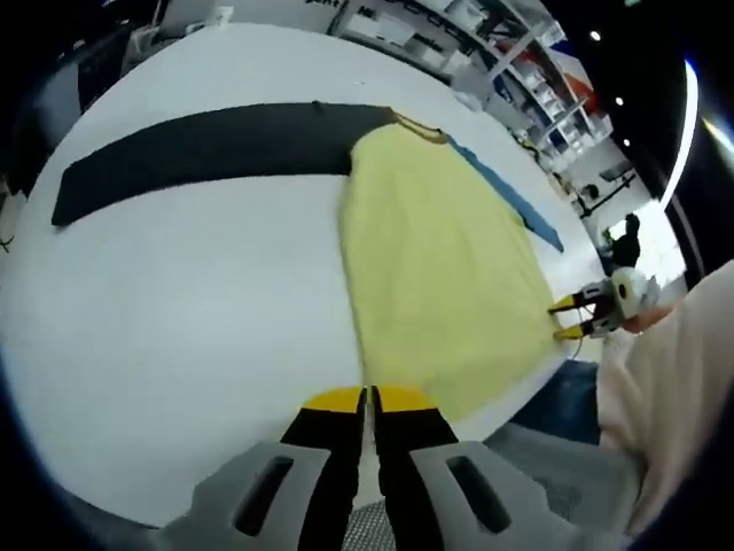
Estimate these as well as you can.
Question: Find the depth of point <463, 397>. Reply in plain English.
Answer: Looking through the camera, point <463, 397> is about 17.7 centimetres away.

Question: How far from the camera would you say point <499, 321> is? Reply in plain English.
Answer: Point <499, 321> sits 23.8 centimetres from the camera.

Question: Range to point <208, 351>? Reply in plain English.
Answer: Measured from the camera, point <208, 351> is 11.1 centimetres away.

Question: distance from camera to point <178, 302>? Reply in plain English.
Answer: The camera is separated from point <178, 302> by 11.2 centimetres.

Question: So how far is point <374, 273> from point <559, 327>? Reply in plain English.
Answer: distance from point <374, 273> to point <559, 327> is roughly 35.7 centimetres

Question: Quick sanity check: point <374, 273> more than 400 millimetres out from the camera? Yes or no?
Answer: no

